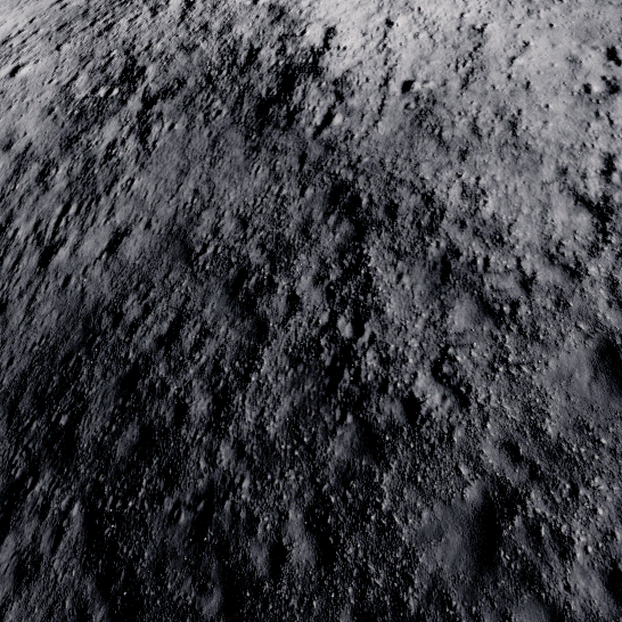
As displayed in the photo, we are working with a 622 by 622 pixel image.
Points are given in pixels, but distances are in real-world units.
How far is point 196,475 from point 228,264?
5916mm

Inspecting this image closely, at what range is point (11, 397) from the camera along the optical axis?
446 inches

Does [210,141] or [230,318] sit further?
[210,141]

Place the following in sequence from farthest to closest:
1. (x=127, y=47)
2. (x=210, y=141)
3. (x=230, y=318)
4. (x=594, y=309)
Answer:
(x=127, y=47) > (x=210, y=141) > (x=230, y=318) > (x=594, y=309)

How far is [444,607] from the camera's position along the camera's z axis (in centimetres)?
672

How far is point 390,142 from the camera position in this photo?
1224 cm

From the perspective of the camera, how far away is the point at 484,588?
6.69 m

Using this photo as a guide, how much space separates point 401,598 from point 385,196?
9.73 metres

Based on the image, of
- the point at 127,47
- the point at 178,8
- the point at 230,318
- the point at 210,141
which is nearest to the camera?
the point at 230,318

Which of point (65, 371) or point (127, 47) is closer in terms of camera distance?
point (65, 371)

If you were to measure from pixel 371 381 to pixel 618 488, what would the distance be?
4713 mm

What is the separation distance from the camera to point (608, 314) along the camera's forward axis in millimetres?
8223

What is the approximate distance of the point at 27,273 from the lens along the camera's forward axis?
1339cm

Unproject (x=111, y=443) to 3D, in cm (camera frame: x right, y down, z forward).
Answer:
(-538, 353, 983)

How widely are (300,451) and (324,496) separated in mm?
1027

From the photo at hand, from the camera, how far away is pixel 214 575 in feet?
26.0

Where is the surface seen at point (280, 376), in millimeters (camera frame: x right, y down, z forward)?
(-786, 1641, 9360)

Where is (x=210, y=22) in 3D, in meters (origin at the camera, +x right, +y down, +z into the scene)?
(-5.81, -16.60, 19.87)

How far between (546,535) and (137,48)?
2690cm

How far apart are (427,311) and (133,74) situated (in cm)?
1972

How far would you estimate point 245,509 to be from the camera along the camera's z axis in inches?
326

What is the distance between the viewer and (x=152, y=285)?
38.5ft
